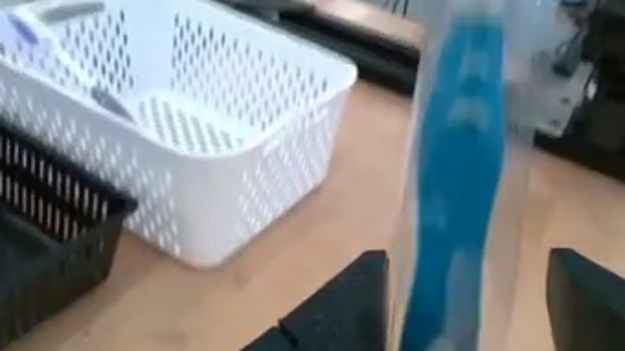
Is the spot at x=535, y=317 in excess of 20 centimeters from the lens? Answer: Yes.
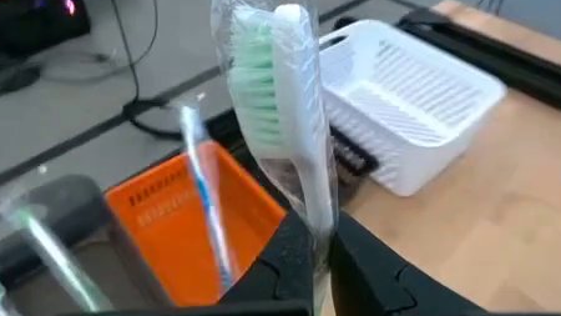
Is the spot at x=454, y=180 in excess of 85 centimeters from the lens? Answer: No.
